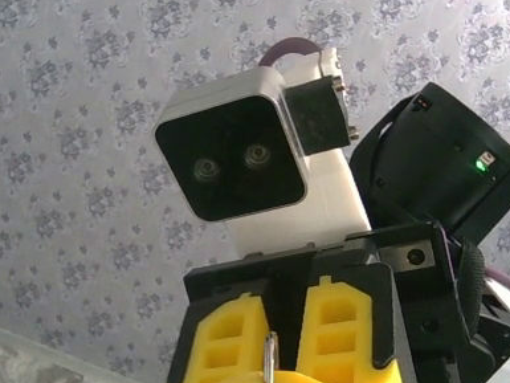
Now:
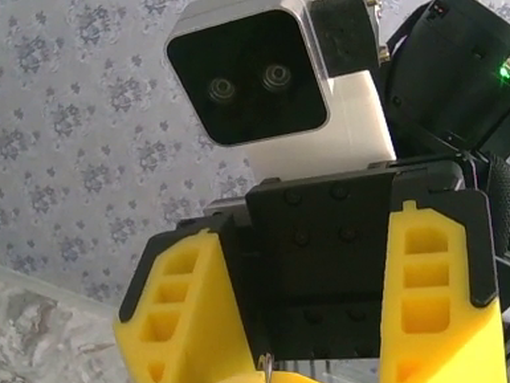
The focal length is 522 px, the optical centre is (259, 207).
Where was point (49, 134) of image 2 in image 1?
[84, 214]
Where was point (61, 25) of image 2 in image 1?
[101, 117]
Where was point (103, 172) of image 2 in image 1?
[133, 250]
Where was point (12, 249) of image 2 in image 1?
[41, 324]
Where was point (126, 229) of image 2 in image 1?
[152, 305]
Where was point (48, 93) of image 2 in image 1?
[85, 177]
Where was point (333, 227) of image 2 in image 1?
moved
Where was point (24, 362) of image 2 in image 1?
out of view
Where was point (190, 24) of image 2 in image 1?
moved
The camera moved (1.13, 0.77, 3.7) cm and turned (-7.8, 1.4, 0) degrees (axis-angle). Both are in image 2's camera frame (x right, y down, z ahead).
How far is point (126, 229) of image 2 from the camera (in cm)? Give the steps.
In image 1: (152, 305)
Lens distortion: small
Corrected for the turn = (152, 305) rotated by (7.8, -1.4, 0) degrees = (140, 233)
Shift in x = 140 - 126 = 14 px
Pixels from centre = 140 - 259 = -119 px
Depth = (focal length * move right - pixels from centre * move ahead) / shift = (522 * 1.13 - (-119) * 3.7) / 14 = (589.86 - (-440.3)) / 14 = 1030.16 / 14 = 73.6 cm
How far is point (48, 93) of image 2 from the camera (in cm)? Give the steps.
In image 1: (85, 177)
Lens distortion: small
Corrected for the turn = (85, 177) rotated by (7.8, -1.4, 0) degrees = (68, 104)
Shift in x = 68 - 48 = 20 px
Pixels from centre = 68 - 259 = -191 px
Depth = (focal length * move right - pixels from centre * move ahead) / shift = (522 * 1.13 - (-191) * 3.7) / 20 = (589.86 - (-706.7)) / 20 = 1296.56 / 20 = 64.8 cm
